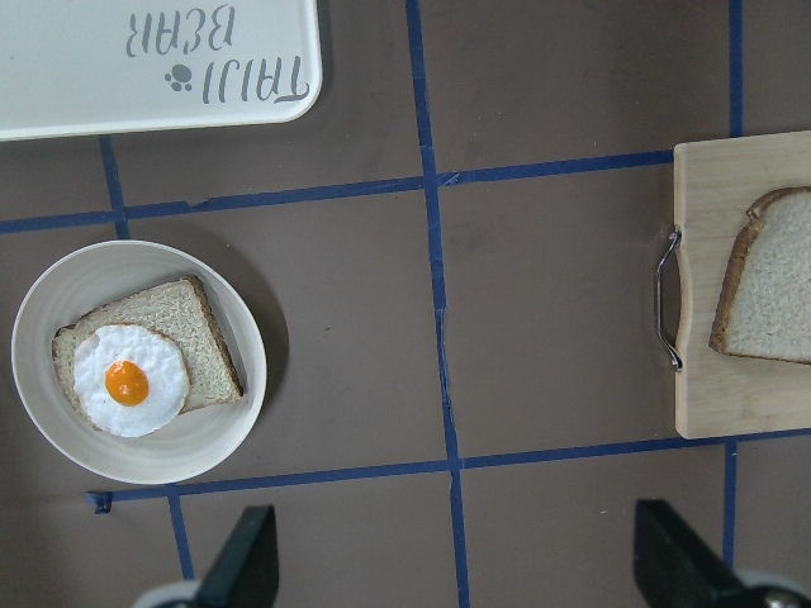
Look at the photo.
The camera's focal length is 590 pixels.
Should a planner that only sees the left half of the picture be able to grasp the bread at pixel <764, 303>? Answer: No
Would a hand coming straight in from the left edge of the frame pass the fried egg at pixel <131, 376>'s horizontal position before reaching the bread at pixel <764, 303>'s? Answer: Yes
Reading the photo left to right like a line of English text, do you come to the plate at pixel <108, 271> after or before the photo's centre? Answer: Before
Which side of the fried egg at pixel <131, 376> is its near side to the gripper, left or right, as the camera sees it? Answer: Right
